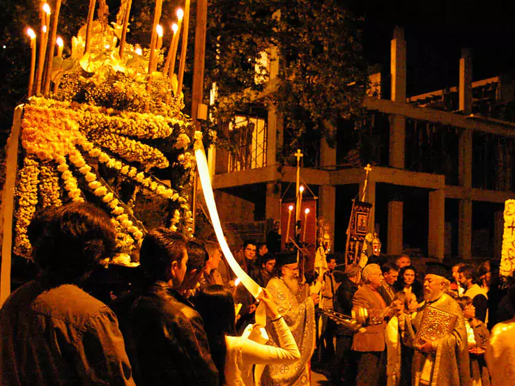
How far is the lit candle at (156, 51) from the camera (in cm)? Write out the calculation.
Opposite edges: (160, 24), (151, 72)
True size ≈ 27.6 cm
Apparent size = √((160 − 151)² + (72 − 24)²) = 49 px
Focal length ≈ 630 px
Distance from the camera = focal length × true size ÷ apparent size = 630 × 27.6 ÷ 49 = 354.9 cm
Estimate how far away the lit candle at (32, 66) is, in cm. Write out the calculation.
Opposite edges: (31, 27), (32, 95)
True size ≈ 34.8 cm
Apparent size = √((32 − 31)² + (95 − 27)²) = 68 px
Distance from the camera = focal length × true size ÷ apparent size = 630 × 34.8 ÷ 68 = 322.4 cm
